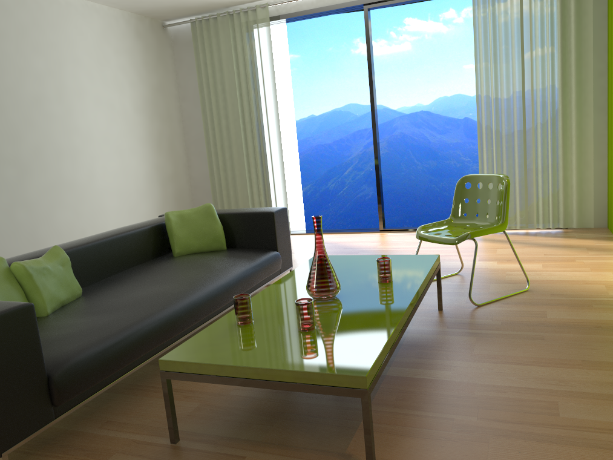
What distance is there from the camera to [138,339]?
95.2 inches

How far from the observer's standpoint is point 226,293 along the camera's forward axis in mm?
3108

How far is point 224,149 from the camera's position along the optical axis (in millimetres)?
6409

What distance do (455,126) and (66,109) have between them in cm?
845

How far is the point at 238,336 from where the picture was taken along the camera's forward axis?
217 centimetres

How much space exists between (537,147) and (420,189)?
6.73 meters

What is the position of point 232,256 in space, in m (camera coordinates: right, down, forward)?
(-0.50, 0.18, 3.65)

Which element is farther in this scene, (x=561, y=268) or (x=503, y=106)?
(x=503, y=106)

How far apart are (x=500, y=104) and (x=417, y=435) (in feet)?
13.4

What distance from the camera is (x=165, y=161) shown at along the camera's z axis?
6344 millimetres

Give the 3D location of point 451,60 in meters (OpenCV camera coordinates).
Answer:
(3.02, -3.53, 11.19)

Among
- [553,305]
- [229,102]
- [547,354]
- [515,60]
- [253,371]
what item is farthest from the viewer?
[229,102]

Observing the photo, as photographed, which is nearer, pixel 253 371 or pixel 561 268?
pixel 253 371

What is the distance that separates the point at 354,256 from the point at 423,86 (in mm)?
8966

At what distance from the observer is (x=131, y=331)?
94.6 inches

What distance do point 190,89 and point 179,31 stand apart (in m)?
0.70

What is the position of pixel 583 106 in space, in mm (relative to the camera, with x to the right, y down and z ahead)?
(2548, -1138, 4933)

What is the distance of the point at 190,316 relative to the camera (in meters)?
2.77

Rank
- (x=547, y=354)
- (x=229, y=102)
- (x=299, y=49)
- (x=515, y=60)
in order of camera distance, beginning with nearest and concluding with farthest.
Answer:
(x=547, y=354) → (x=515, y=60) → (x=229, y=102) → (x=299, y=49)

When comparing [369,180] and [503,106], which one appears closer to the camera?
[503,106]

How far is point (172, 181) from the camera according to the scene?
6465mm

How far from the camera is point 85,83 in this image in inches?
205

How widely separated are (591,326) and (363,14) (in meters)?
10.1
